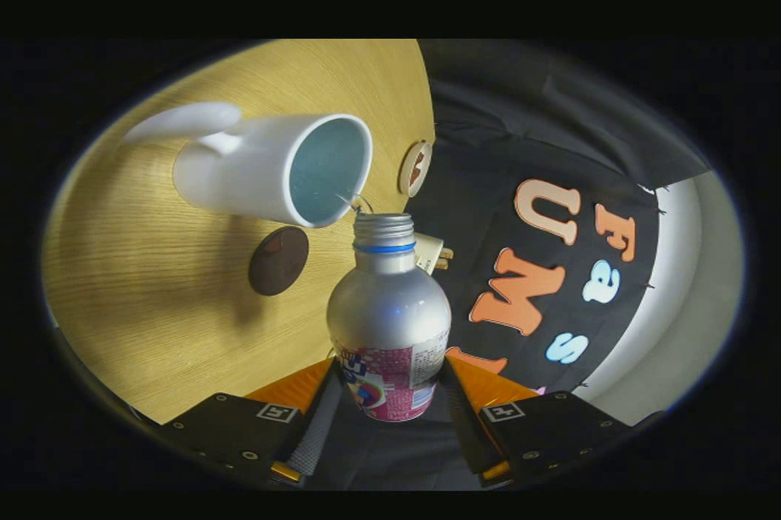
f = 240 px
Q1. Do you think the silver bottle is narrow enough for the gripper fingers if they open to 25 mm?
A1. No.

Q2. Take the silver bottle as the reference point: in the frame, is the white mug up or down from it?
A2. Up.

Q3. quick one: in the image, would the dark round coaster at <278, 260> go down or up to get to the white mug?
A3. Up.

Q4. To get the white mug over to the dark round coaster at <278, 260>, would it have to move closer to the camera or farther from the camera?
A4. Farther.

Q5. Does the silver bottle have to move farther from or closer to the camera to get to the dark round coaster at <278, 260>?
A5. Farther.

